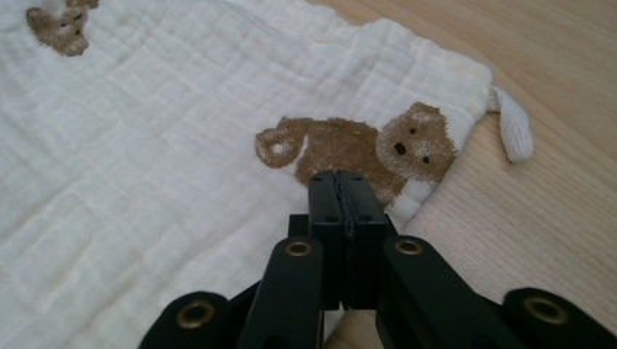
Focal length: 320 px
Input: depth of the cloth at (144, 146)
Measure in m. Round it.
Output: About 0.13 m from the camera.
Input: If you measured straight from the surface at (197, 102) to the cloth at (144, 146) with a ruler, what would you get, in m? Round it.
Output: It's about 0.03 m.
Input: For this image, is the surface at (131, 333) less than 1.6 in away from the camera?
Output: No.
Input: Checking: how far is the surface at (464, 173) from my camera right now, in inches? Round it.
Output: Maybe 5 in.
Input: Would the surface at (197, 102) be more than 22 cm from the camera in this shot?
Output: No.
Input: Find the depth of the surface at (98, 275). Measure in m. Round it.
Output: About 0.11 m from the camera.
